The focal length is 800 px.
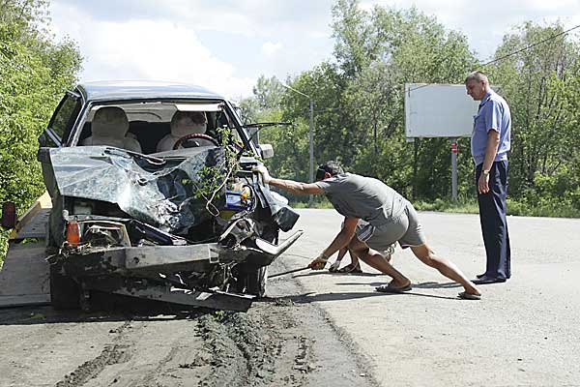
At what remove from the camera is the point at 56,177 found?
6656mm

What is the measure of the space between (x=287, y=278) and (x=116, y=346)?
3.62 meters

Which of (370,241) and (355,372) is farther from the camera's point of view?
(370,241)

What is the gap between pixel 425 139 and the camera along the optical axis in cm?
4969

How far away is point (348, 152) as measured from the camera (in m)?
60.6

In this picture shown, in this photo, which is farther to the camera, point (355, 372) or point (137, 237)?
point (137, 237)

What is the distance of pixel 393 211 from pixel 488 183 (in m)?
1.39

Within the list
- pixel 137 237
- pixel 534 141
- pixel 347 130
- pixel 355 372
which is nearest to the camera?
pixel 355 372

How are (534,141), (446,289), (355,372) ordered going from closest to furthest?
(355,372) < (446,289) < (534,141)

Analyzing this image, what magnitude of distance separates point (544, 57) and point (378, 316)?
1547 inches

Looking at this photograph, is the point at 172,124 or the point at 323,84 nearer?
the point at 172,124

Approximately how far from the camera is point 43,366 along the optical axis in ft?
17.1

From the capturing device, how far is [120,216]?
661 cm

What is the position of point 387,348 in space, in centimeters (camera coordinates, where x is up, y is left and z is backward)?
(-108, -67, -554)

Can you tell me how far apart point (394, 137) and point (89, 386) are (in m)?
52.1

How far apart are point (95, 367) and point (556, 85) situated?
34.6 meters

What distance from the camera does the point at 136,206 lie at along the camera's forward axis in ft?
22.0

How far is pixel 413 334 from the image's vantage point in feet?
19.6

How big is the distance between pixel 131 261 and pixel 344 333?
176cm

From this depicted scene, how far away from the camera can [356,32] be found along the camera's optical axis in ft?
202

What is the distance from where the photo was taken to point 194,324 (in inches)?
258

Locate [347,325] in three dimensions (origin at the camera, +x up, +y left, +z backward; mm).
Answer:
(-1048, -457, -6340)

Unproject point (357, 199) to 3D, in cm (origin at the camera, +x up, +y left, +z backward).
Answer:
(-6, -63, -753)
